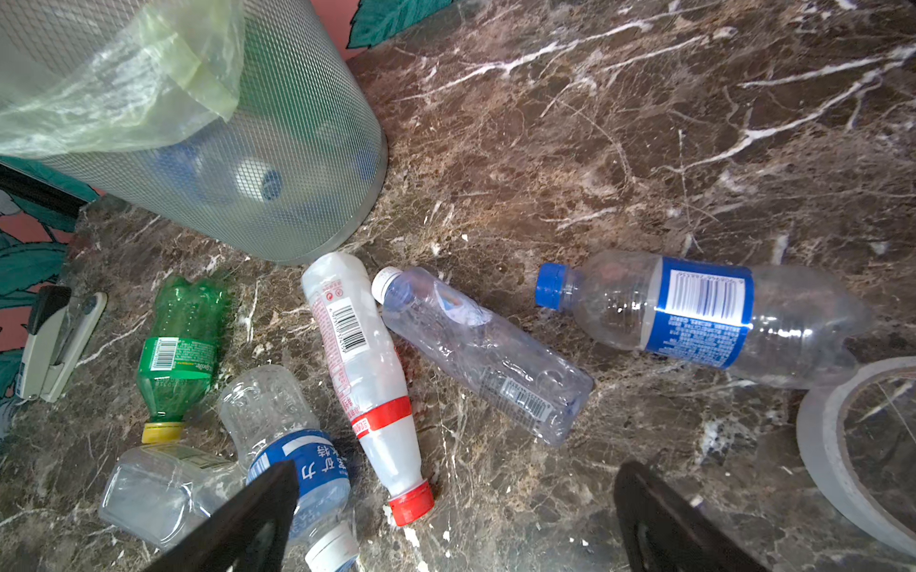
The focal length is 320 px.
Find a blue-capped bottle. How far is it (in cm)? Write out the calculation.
Location: (765, 322)
Opposite edges: (698, 362), (707, 263)
Size in pixels = sqrt((707 - 698)^2 + (362 - 263)^2) = 99 px
Actual size: about 5.2 cm
Distance = focal length * actual size / size in pixels = 320 * 5.2 / 99 = 16.8 cm
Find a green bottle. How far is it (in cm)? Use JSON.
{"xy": [179, 350], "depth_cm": 32.7}
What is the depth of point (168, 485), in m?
0.265
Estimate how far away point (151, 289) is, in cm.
46.2
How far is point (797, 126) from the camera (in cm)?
23.5
